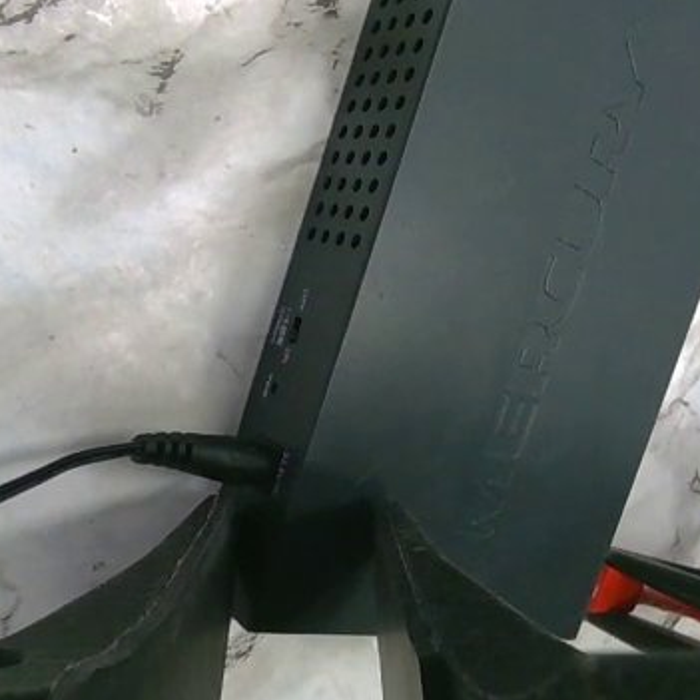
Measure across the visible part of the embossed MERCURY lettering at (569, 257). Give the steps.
Real span ≈ 10.2 cm
Edge pixels: (471, 538), (636, 67)
Span in the image = √((636 − 471)² + (538 − 67)²) = 499 px
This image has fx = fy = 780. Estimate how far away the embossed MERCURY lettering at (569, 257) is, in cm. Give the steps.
Depth = focal length × real span / span in the image = 780 × 10.2 / 499 = 15.9 cm
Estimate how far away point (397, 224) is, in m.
0.138
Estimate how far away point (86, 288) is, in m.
0.134
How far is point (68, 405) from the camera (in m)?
0.138
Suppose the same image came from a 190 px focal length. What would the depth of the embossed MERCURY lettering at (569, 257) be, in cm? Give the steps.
Depth = focal length × real span / span in the image = 190 × 10.2 / 499 = 3.9 cm
